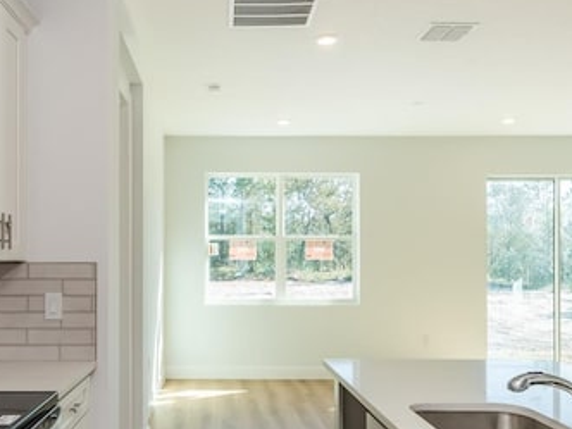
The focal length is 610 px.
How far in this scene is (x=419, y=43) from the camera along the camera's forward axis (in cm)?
402

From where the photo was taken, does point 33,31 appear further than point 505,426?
Yes

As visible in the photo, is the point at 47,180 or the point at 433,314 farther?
the point at 433,314

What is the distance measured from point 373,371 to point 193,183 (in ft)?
15.0

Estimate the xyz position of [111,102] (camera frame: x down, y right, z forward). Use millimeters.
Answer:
(-509, -798, 2712)

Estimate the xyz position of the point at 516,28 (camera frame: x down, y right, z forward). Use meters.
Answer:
(-1.07, 1.32, 3.80)

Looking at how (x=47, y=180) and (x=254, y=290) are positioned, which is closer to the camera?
(x=47, y=180)

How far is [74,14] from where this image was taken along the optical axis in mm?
2681

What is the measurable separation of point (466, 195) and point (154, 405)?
4104 mm

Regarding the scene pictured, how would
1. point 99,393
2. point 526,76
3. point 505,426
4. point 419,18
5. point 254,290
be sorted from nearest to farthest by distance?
point 505,426 → point 99,393 → point 419,18 → point 526,76 → point 254,290

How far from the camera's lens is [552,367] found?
2.60 meters

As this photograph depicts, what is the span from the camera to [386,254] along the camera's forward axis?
694 centimetres

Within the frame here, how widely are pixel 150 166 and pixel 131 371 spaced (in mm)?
1575

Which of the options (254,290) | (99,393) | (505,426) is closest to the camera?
(505,426)

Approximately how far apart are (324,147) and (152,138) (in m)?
2.69

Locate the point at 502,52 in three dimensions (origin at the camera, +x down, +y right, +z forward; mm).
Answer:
(-1049, 1388, 4249)

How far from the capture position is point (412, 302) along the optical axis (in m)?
6.93

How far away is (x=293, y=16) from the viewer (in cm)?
346

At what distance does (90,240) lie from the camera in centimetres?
262

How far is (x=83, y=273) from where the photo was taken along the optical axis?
8.52 feet

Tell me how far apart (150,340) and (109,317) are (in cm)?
201

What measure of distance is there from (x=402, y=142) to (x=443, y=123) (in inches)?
28.0

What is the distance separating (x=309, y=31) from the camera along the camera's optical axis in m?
3.73
